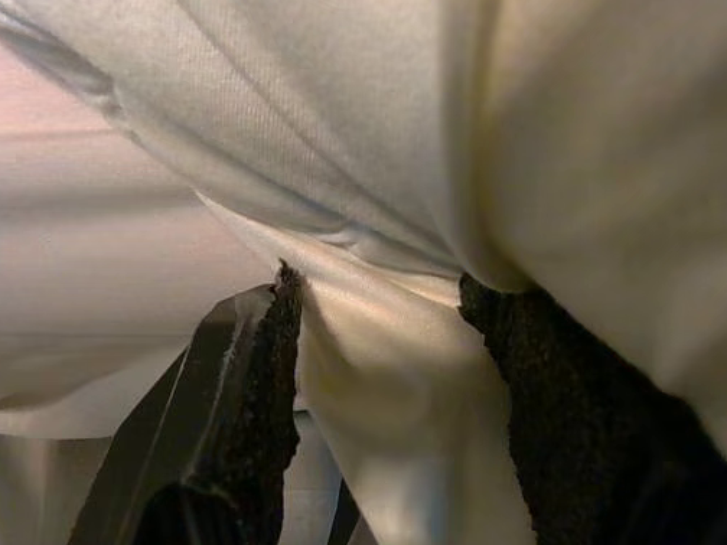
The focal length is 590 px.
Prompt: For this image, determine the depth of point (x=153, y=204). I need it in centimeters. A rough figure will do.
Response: 11

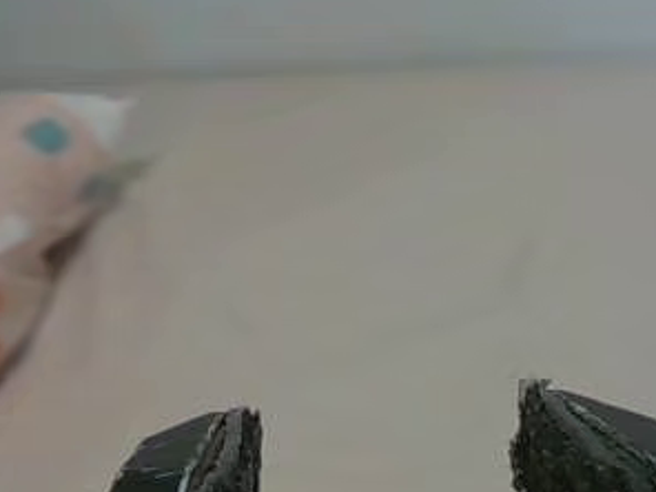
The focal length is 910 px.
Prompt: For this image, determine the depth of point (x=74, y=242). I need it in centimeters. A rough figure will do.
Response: 83

